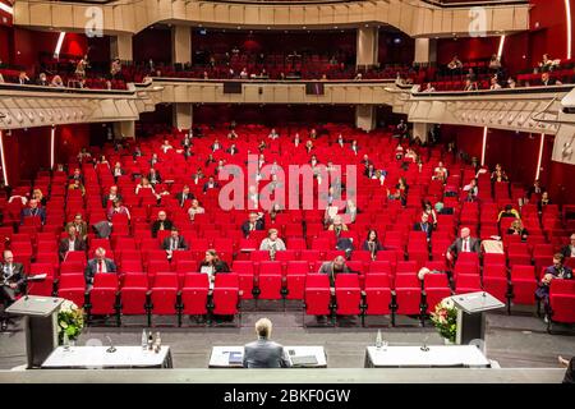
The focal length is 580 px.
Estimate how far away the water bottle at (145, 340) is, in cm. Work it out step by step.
Edge pixels: (144, 328), (144, 350)
True span ≈ 21.1 cm
Span in pixels = 350 − 328 = 22 px
Distance = focal length × true span / span in pixels = 580 × 21.1 / 22 = 556.3 cm
